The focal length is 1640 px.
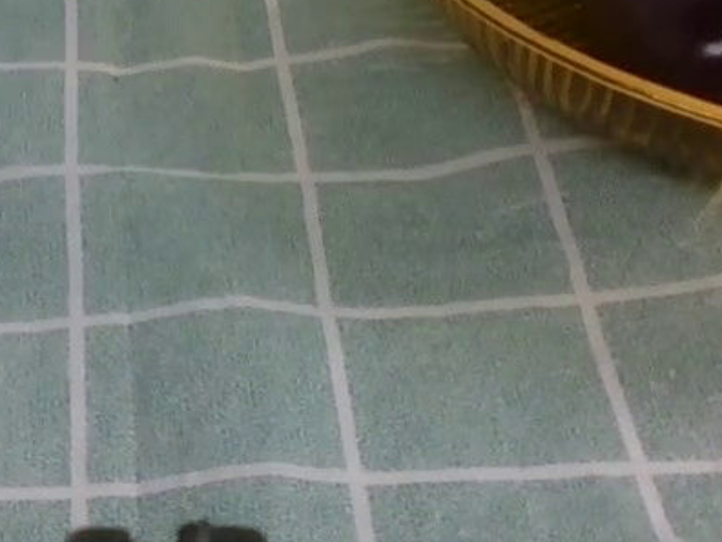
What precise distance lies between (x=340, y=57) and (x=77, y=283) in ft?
0.293

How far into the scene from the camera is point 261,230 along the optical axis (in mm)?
316

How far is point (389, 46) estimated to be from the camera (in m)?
0.361

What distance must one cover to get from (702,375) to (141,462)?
0.322ft

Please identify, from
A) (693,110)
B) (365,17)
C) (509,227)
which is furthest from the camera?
(365,17)

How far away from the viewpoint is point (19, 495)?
0.266 meters

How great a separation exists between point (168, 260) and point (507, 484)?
0.077 metres

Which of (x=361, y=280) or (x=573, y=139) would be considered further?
(x=573, y=139)

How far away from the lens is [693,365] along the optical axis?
11.67 inches

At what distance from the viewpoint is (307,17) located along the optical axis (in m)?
0.369

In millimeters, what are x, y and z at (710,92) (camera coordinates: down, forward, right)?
(-32, 305, 61)

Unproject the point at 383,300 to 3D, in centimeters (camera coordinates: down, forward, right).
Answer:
(0.5, 30.4, 0.4)

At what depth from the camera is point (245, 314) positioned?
0.980 ft

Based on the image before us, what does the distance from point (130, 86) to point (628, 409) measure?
12.8 centimetres

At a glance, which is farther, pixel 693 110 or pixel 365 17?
pixel 365 17

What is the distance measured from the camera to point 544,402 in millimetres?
288

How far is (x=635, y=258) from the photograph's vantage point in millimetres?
315

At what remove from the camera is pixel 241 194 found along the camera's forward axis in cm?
32.4

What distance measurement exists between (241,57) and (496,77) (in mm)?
55

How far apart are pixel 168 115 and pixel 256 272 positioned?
5.1cm

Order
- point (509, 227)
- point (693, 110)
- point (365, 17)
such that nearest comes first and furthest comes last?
point (693, 110) < point (509, 227) < point (365, 17)

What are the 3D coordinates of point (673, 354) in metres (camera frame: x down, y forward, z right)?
(0.015, 0.298, 0.054)

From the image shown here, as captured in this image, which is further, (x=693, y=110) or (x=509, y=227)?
(x=509, y=227)
